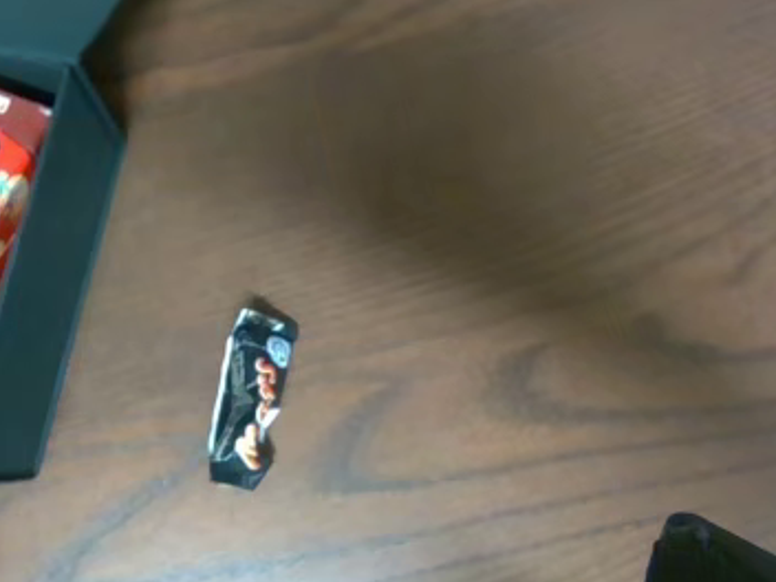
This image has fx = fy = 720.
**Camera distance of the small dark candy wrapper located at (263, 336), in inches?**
I'd estimate 13.5 in.

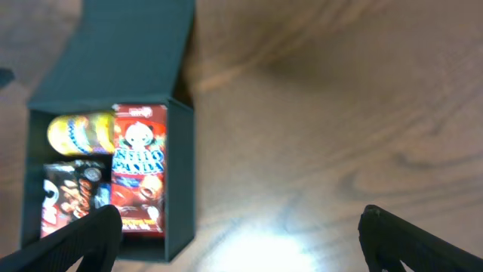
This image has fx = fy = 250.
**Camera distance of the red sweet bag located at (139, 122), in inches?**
I'd estimate 11.0 in.

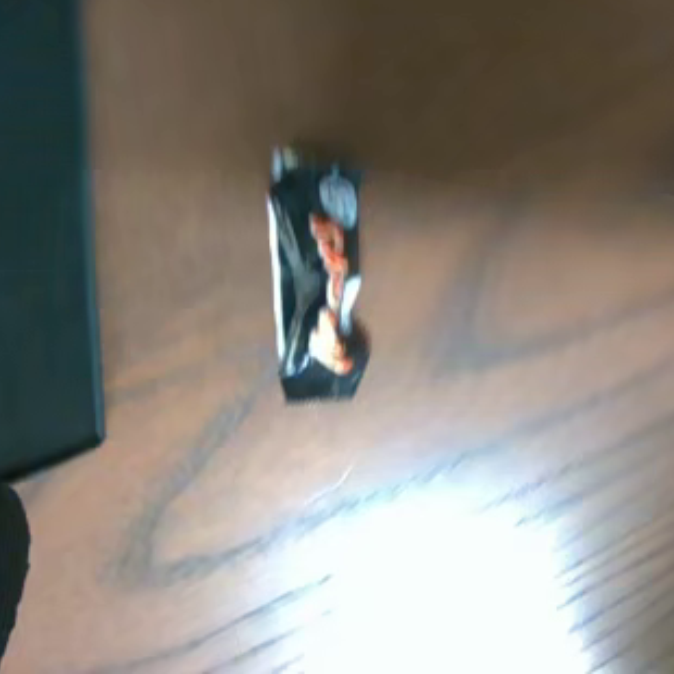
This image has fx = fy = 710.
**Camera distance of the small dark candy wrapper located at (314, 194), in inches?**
I'd estimate 9.2 in.

